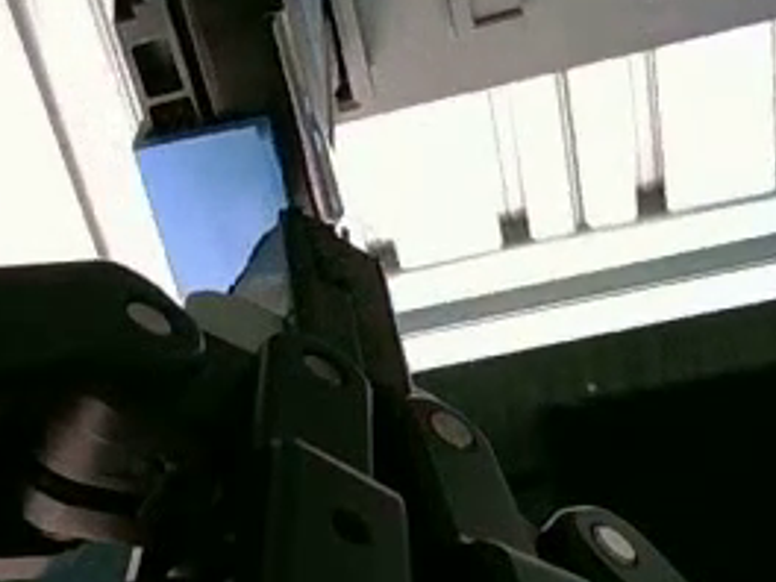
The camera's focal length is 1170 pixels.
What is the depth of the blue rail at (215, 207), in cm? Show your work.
Real span ≈ 2.0 cm
Opposite edges: (156, 220), (285, 193)
Span in the image = √((285 − 156)² + (220 − 193)²) = 132 px
Distance = focal length × real span ÷ span in the image = 1170 × 2.0 ÷ 132 = 17.7 cm
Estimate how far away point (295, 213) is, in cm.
16.3
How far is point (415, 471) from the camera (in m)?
0.12
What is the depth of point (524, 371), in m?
1.32
